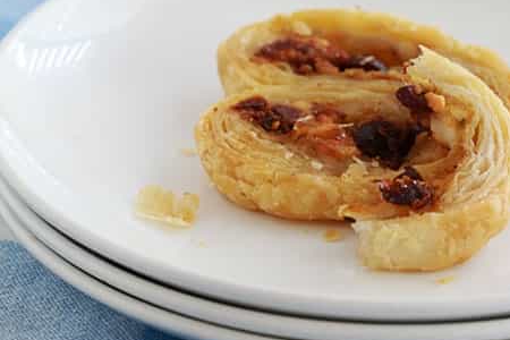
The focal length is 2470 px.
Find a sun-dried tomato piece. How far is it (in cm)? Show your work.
Pixel: (314, 56)
Endpoints: (258, 49), (388, 68)
Span in pixels = √((388 - 258)² + (68 - 49)²) = 131 px
True span ≈ 2.7 cm
Distance = focal length · true span / span in pixels = 2470 · 2.7 / 131 = 50.9 cm
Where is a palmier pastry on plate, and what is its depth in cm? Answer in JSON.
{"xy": [370, 61], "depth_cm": 51.1}
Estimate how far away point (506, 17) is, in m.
0.559
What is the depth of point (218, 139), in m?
0.485
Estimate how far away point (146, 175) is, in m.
0.496
